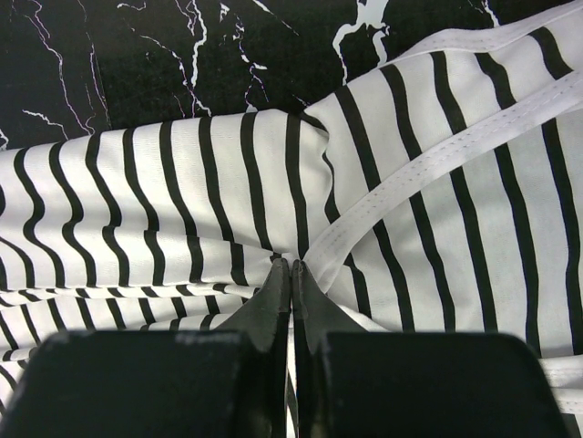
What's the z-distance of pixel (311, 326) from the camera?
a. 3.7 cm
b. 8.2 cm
b.
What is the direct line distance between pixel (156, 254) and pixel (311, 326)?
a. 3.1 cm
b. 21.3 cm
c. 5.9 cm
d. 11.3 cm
d.
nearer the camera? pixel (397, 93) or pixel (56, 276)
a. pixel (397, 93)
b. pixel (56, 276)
a.
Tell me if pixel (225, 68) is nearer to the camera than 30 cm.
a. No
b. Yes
b.
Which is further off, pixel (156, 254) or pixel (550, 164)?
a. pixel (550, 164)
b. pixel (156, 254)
b.
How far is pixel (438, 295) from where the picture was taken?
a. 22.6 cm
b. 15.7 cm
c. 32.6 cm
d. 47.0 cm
b.
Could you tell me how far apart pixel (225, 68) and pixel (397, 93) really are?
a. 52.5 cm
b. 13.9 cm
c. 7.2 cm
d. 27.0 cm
c.
